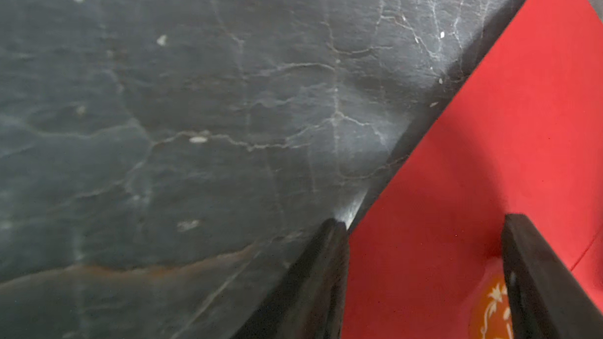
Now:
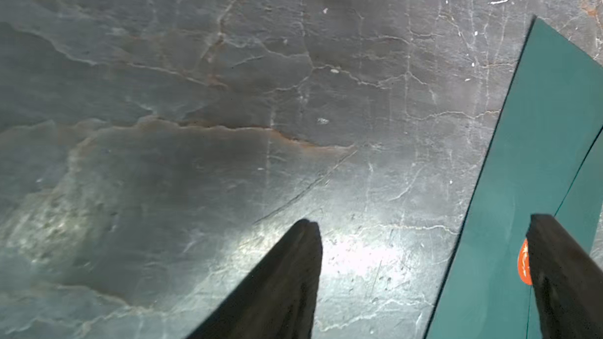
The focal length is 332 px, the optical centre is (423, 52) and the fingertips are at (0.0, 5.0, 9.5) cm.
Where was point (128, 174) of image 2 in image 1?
out of view
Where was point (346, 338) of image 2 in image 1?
out of view
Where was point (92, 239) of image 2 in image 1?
out of view
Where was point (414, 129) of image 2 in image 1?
[355, 193]
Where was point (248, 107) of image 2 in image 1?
[16, 242]
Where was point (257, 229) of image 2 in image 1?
out of view
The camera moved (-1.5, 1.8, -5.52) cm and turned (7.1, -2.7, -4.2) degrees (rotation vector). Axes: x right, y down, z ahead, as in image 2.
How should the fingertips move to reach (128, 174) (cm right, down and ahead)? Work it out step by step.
In image 1: out of view, so can't triangulate
Depth by eye: about 10.2 cm
Right of the camera: about -9.1 cm
Down from the camera: about 3.5 cm
Offset = (right, down, depth) - fingertips = (-9.1, 3.5, 10.2) - (0.0, 5.0, 9.5) = (-9.1, -1.5, 0.7) cm
If I closed now, would that point be between the fingertips? no
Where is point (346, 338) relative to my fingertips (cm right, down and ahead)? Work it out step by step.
In image 1: out of view, so can't triangulate
Depth by eye: about 13.6 cm
Right of the camera: about -3.2 cm
Down from the camera: about 11.0 cm
Offset = (right, down, depth) - fingertips = (-3.2, 11.0, 13.6) - (0.0, 5.0, 9.5) = (-3.2, 6.0, 4.1) cm
If I closed now, would that point be between the fingertips? no
